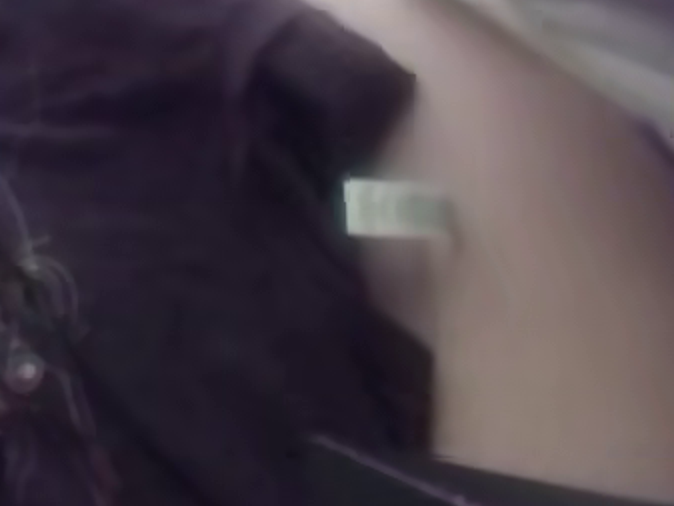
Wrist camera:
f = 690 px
| the spot at [209, 429] to the spot at [463, 81] dist (cm) | 16 |
| depth reading for the spot at [463, 81] (cm) | 24 |
| depth gap the spot at [187, 5] vs the spot at [671, 31] (cm) | 13 |
| depth at the spot at [159, 99] (cm) | 28 |
